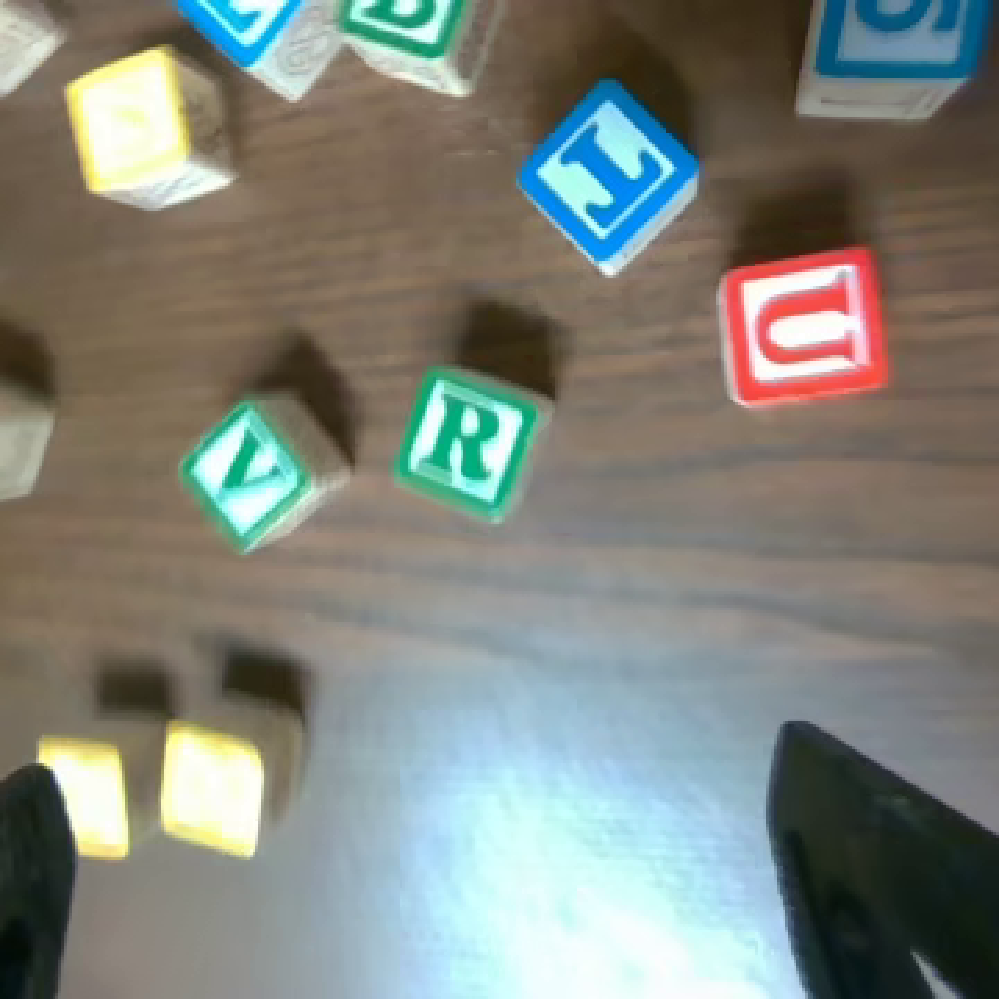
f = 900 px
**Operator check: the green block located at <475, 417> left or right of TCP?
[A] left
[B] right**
[B]

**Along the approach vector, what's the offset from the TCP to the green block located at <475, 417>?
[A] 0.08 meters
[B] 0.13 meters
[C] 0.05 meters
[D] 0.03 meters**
[B]

